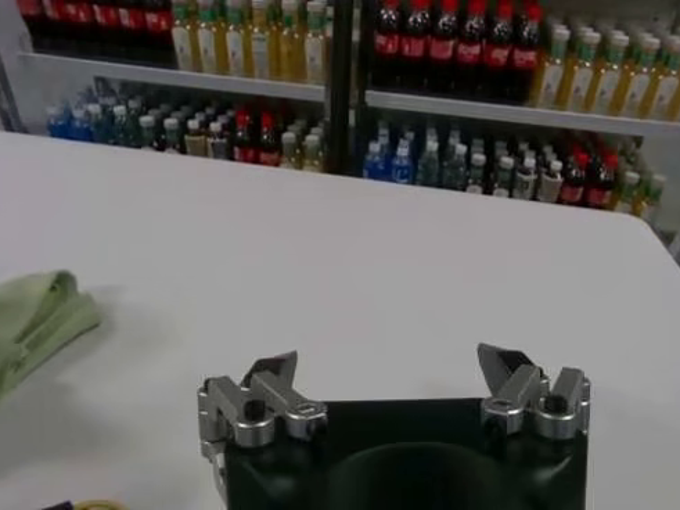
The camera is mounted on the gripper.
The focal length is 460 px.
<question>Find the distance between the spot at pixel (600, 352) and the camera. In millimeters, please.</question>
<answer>The spot at pixel (600, 352) sits about 357 mm away.</answer>
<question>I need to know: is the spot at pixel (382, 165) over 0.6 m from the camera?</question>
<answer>Yes.</answer>
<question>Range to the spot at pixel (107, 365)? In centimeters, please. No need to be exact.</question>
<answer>Roughly 34 cm from the viewpoint.</answer>
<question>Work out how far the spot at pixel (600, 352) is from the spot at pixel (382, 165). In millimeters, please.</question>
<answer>approx 1024 mm</answer>
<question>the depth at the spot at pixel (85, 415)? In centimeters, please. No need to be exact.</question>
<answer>Looks like 30 cm.</answer>
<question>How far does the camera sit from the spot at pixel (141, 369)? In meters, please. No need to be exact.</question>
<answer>Around 0.34 m.</answer>
